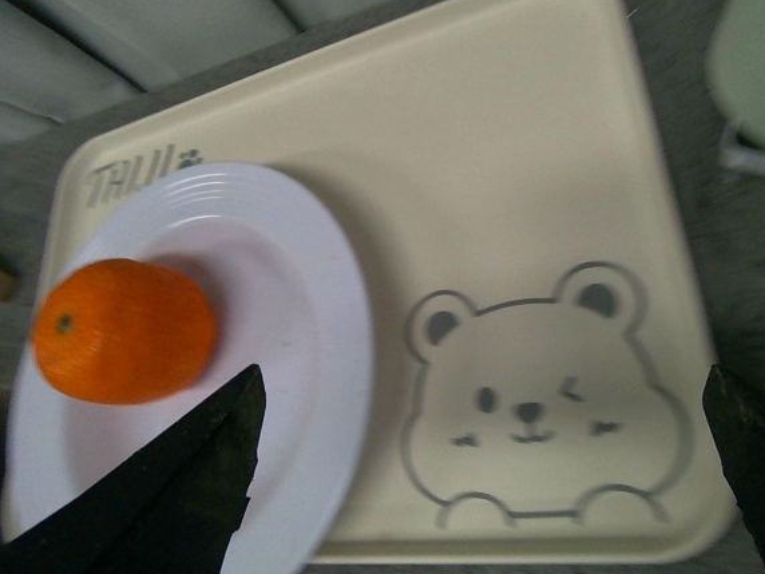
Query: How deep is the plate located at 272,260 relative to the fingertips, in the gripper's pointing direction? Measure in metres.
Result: Something like 0.17 metres.
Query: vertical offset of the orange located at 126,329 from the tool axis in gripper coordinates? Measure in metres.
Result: You'd move 0.07 metres down.
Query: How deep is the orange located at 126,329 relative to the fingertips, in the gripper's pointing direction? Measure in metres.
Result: Something like 0.11 metres.
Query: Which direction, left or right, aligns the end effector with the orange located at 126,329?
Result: Easy: left.
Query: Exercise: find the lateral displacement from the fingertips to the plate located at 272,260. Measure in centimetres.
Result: Close to 9 centimetres to the left.
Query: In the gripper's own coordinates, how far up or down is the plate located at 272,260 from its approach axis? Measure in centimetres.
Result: You'd move 7 centimetres down.
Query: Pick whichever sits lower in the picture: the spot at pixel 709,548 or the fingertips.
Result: In the picture, the spot at pixel 709,548 appears lower than the fingertips.
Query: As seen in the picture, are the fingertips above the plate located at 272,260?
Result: No.
